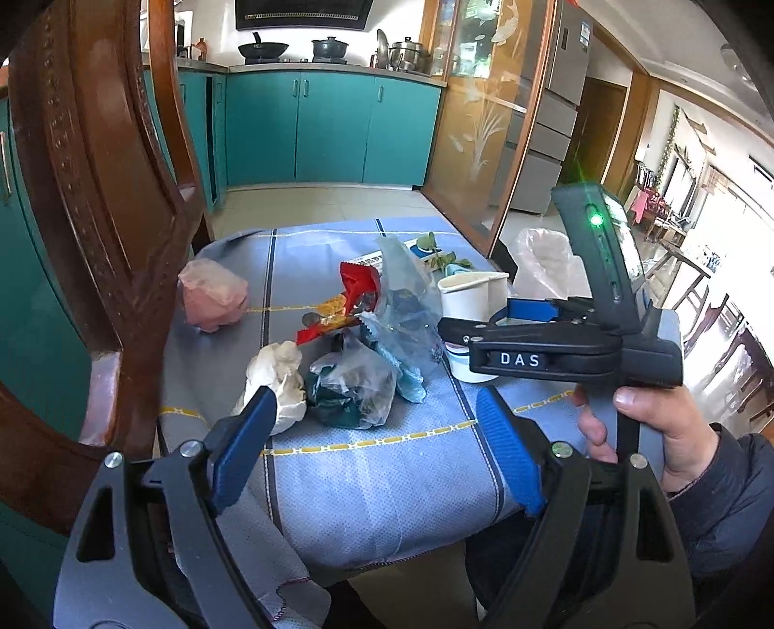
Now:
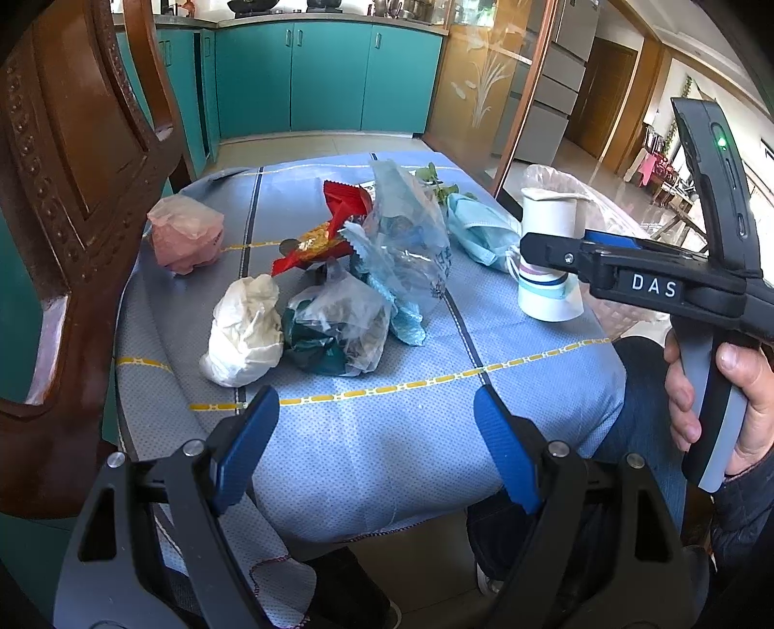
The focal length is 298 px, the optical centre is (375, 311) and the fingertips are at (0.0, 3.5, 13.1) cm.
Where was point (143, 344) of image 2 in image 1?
[179, 395]
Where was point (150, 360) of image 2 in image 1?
[188, 410]
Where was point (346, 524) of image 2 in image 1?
[359, 551]
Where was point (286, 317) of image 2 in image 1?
[309, 379]
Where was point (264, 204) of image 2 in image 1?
[280, 269]
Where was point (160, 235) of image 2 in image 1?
[192, 297]
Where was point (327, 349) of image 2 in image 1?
[345, 407]
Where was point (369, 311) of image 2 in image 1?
[379, 376]
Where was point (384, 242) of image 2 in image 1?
[391, 314]
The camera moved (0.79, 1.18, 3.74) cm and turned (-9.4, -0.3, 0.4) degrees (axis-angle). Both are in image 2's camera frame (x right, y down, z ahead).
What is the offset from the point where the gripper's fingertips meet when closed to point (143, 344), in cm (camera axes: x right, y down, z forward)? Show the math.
Same point in image 1: (179, 395)
Lens distortion: too large to triangulate
Depth by eye: about 14.2 cm
Right of the camera: about -14.4 cm
Down from the camera: about 2.1 cm
Offset = (right, down, depth) - fingertips = (-14.4, 2.1, 14.2) - (0.0, 3.5, 13.1) = (-14.4, -1.4, 1.1) cm
Between the fingers? no
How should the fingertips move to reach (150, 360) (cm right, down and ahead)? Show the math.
Same point in image 1: (188, 410)
Lens distortion: too large to triangulate
Depth by eye: about 14.0 cm
Right of the camera: about -13.6 cm
Down from the camera: about 3.0 cm
Offset = (right, down, depth) - fingertips = (-13.6, 3.0, 14.0) - (0.0, 3.5, 13.1) = (-13.6, -0.5, 0.9) cm
Between the fingers? no
